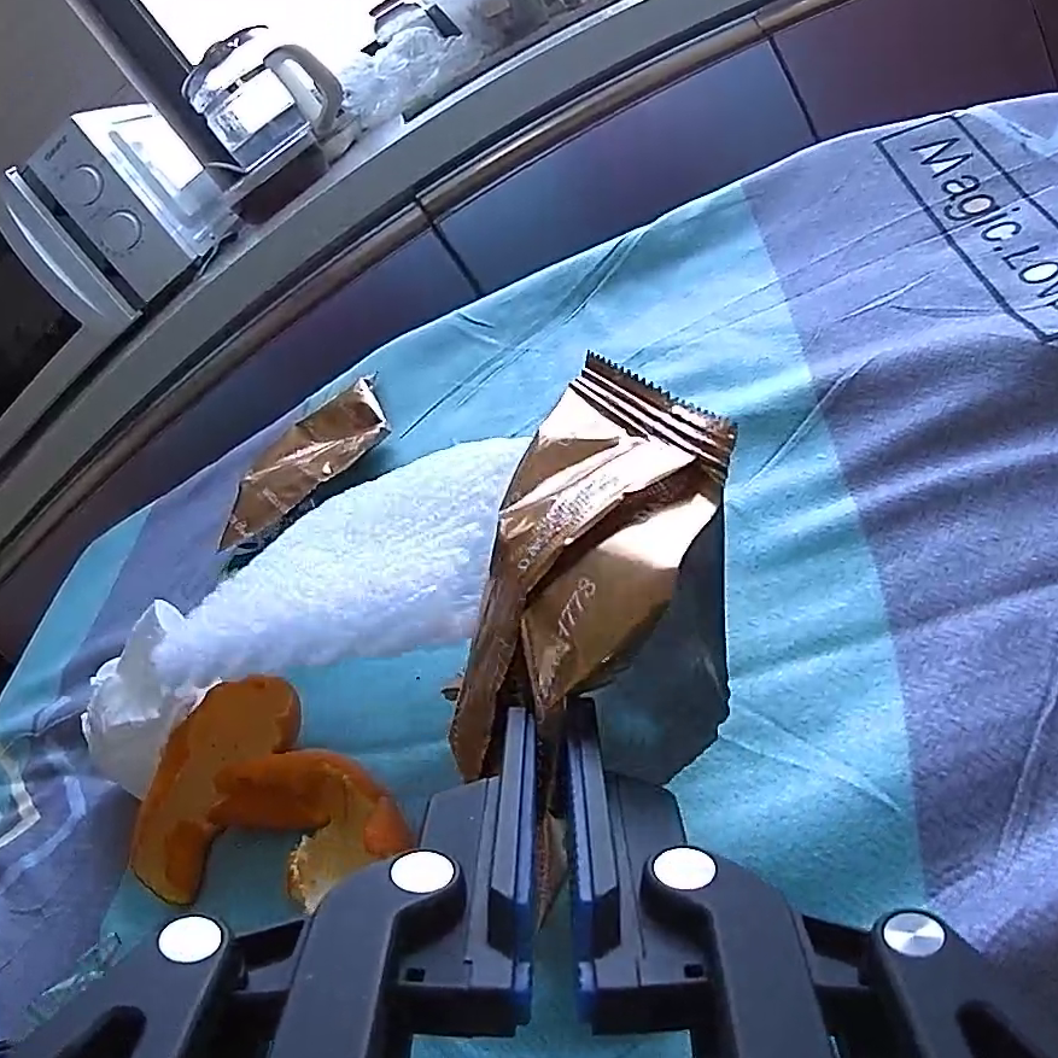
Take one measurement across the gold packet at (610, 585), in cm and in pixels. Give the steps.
Real span ≈ 3.9 cm
Edges: (493, 558), (722, 611)
Span in pixels = √((722 − 493)² + (611 − 558)²) = 235 px
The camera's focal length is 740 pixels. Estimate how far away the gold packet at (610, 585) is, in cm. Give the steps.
Distance = focal length × real span ÷ span in pixels = 740 × 3.9 ÷ 235 = 12.3 cm
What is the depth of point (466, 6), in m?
0.813
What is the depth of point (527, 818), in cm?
9.1
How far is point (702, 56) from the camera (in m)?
0.512
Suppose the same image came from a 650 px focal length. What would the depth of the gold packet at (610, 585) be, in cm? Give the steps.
Distance = focal length × real span ÷ span in pixels = 650 × 3.9 ÷ 235 = 10.8 cm
